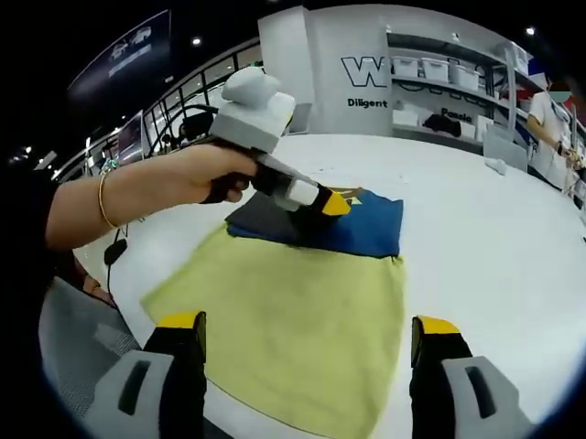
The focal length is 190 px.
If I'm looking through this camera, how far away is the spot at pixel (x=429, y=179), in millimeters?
It's 441 mm away.

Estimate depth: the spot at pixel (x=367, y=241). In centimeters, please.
Maybe 28.0 cm.

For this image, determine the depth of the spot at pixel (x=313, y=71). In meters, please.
That's 1.843 m.

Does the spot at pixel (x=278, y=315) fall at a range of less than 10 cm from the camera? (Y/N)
N

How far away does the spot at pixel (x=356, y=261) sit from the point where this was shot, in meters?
It's roughly 0.258 m from the lens.

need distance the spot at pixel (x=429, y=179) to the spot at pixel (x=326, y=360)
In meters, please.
It's about 0.510 m.

